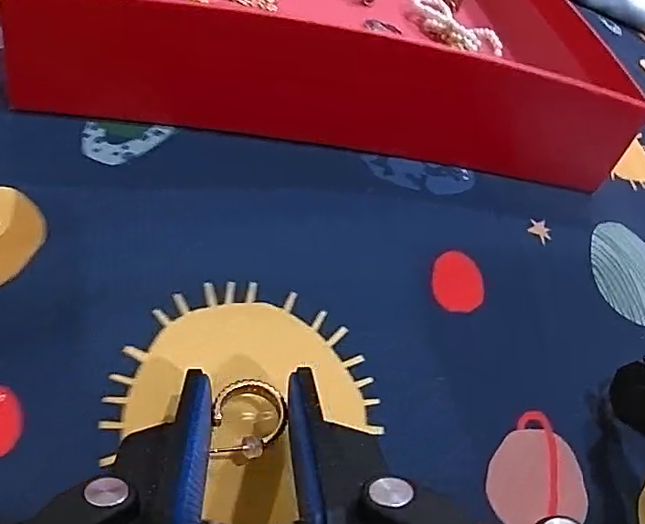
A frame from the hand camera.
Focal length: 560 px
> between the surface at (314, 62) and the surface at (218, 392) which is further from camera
the surface at (314, 62)
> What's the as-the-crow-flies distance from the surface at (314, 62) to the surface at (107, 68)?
~66 mm
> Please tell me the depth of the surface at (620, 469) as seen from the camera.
~151 mm
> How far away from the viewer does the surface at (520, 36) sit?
~283 mm
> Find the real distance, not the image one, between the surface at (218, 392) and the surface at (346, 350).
~37 mm
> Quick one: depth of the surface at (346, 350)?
~152 mm
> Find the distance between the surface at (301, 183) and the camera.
~184 mm
